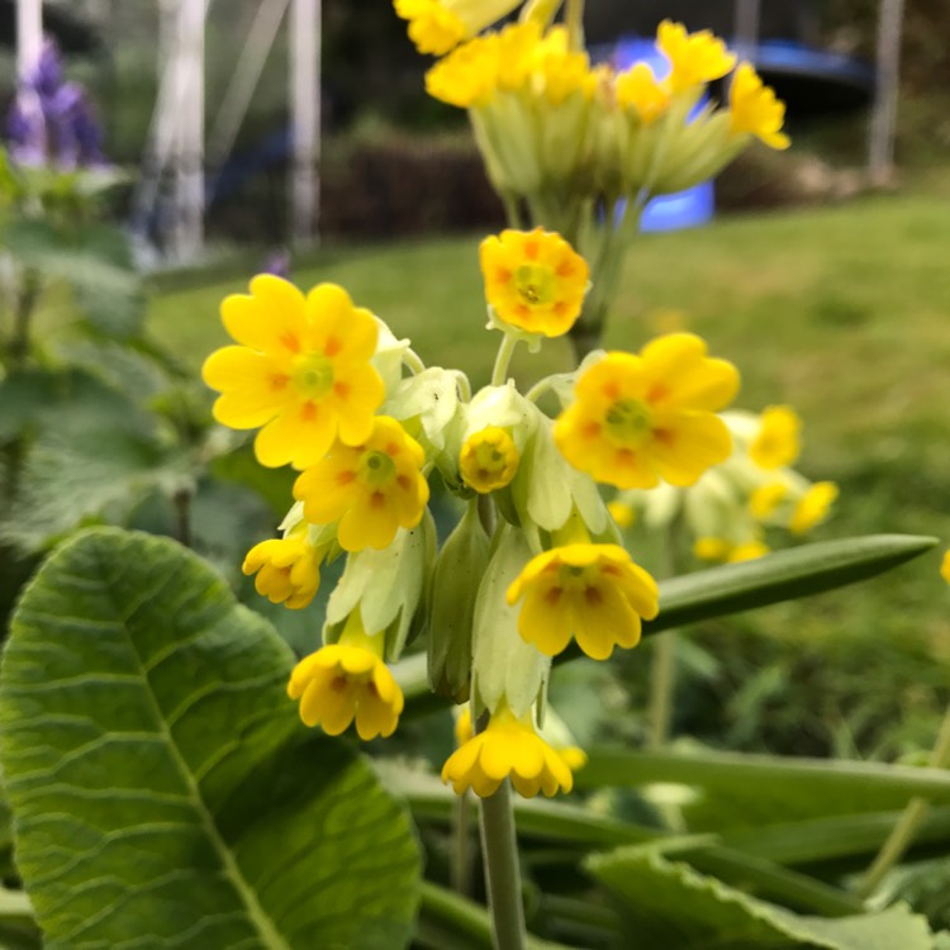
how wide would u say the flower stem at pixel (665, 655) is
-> 0.3 cm
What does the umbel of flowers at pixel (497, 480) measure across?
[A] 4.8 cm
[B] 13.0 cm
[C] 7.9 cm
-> A
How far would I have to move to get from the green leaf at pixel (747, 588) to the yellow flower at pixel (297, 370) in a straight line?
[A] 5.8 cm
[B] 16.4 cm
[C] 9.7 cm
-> A
